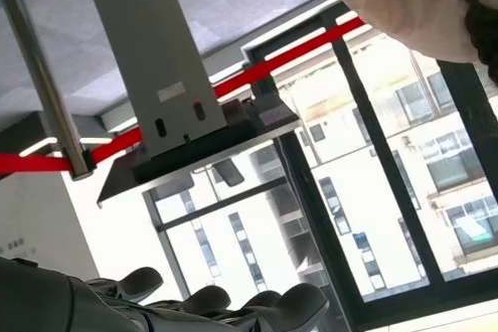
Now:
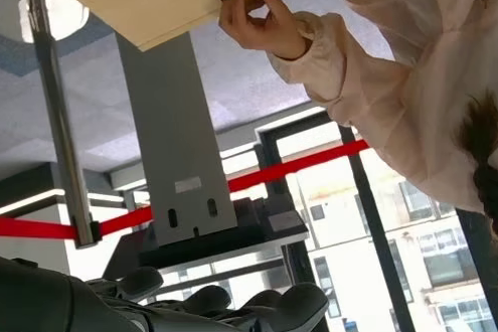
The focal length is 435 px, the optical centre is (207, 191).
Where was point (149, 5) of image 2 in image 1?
out of view
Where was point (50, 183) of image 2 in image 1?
[41, 132]
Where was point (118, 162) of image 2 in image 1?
[106, 102]
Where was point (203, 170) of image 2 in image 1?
[186, 76]
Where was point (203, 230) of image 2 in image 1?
[193, 135]
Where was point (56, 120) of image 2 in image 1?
[29, 52]
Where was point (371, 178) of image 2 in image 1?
[368, 88]
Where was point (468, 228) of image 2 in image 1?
[468, 119]
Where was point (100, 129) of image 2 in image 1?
[81, 68]
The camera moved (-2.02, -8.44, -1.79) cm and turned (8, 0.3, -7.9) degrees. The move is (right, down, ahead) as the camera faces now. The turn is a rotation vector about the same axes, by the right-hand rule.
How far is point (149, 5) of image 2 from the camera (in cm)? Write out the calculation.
Match in image 1: out of view, so can't triangulate
Depth by eye ≈ 51.8 cm
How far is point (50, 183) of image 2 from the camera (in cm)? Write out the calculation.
Match in image 1: (41, 132)
Lens distortion: small
Corrected for the turn = (41, 132) rotated by (-8, -0.3, 7.9) degrees = (46, 171)
Disparity in y = 171 − 183 = -12 px
Pixels from centre = 171 − 191 = -20 px
Depth = (focal length × move down − pixels from centre × move ahead) ÷ disparity = (435 × (-8.44) − (-20) × (-1.79)) ÷ (-12) = (-3671.4 − 35.8) ÷ (-12) = -3707.2 ÷ (-12) = 308.9 cm
